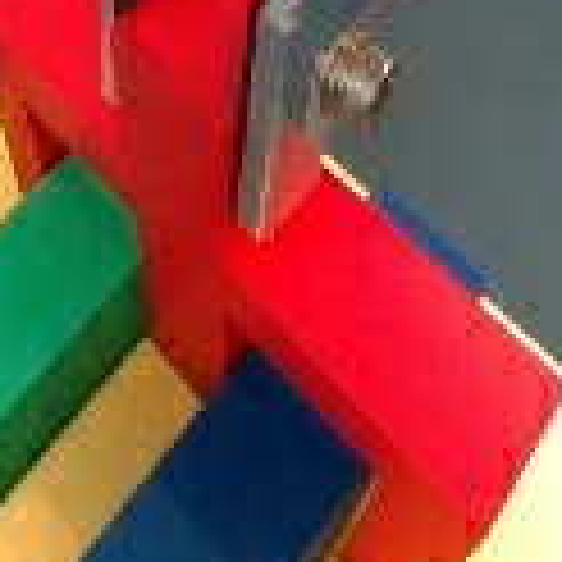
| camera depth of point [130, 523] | 0.17 m |
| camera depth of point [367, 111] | 0.12 m |
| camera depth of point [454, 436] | 0.15 m |
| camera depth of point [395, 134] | 0.33 m |
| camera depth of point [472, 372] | 0.15 m |
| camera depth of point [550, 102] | 0.34 m |
